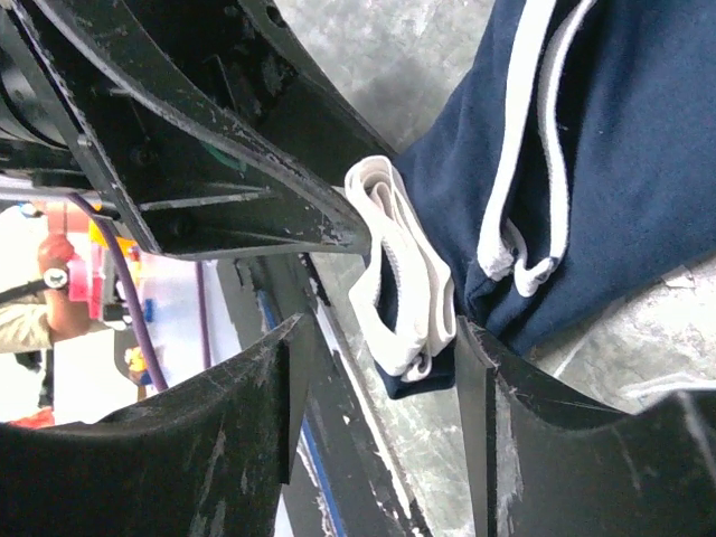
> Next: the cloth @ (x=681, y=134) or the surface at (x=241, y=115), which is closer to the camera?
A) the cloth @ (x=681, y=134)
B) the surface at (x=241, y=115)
A)
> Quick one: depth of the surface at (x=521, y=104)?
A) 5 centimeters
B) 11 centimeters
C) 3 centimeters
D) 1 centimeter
B)
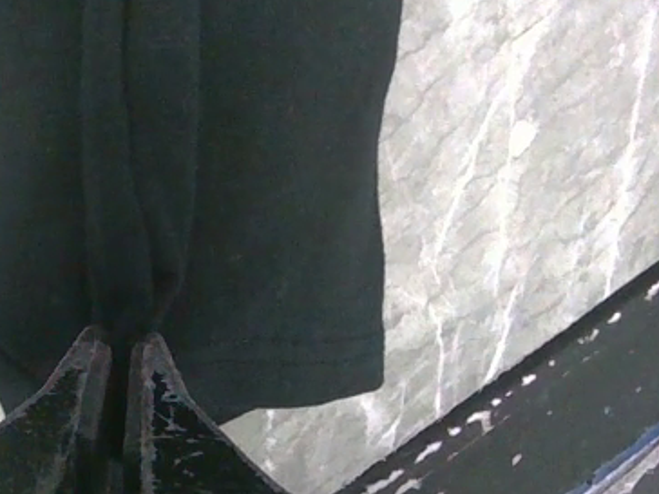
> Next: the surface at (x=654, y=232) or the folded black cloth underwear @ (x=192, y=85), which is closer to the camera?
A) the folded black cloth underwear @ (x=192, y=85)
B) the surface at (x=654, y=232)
A)
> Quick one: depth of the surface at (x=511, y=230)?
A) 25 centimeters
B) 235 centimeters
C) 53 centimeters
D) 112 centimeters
A)
